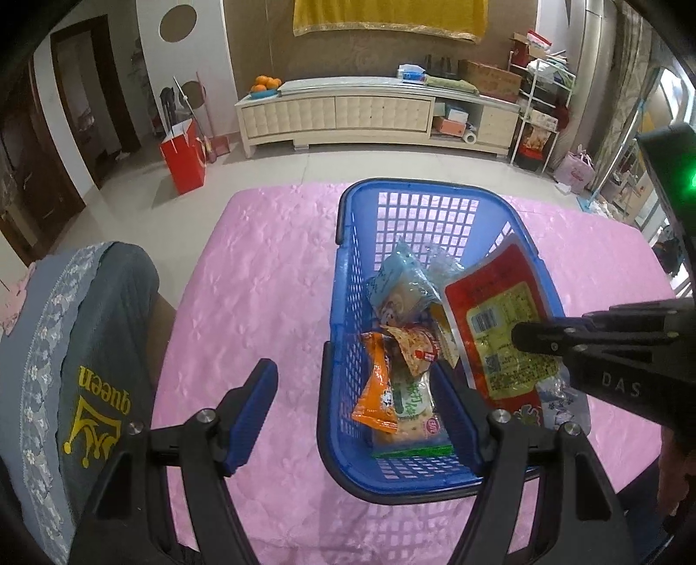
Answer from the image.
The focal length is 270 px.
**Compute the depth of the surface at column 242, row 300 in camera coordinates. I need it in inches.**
12.8 in

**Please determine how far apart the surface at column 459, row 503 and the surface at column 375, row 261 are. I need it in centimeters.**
29.2 cm

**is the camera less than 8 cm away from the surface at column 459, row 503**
nope

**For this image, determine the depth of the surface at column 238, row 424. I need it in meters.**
0.071 m

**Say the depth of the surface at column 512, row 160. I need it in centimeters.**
139.3 cm

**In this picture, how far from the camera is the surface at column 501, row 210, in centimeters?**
24.1 cm

